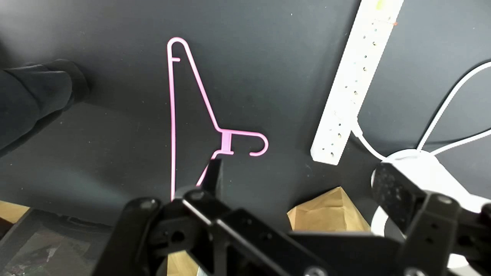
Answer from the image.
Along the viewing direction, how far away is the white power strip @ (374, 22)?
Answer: ~443mm.
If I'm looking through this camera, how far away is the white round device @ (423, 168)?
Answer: ~514mm.
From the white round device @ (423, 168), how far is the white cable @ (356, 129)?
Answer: ~148mm.
